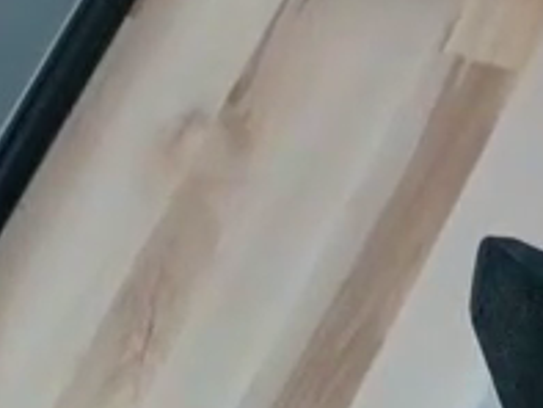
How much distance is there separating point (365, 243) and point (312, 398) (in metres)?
0.068

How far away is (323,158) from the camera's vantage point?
16.46 inches

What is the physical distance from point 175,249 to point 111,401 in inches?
3.04

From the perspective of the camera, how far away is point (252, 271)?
0.414 m

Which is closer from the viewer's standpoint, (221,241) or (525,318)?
(525,318)

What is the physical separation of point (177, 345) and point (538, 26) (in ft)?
0.694

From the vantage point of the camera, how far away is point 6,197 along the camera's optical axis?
49.1 cm

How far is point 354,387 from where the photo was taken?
376 millimetres

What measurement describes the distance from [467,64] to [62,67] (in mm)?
226

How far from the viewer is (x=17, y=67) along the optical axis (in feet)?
5.959

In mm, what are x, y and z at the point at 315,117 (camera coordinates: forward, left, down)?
(428, -19, -41)

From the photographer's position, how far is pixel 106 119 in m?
0.487

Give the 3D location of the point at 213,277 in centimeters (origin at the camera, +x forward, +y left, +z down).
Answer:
(42.2, 2.9, 3.4)

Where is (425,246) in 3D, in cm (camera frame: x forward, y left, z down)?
(38.3, -6.1, 1.7)

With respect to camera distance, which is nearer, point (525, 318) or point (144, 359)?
point (525, 318)

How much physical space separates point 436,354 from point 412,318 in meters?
0.017

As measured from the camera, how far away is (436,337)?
1.208 feet

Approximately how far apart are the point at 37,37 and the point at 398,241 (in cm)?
157.9

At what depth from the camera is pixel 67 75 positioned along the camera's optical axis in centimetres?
49.9

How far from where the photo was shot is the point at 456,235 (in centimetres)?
37.9
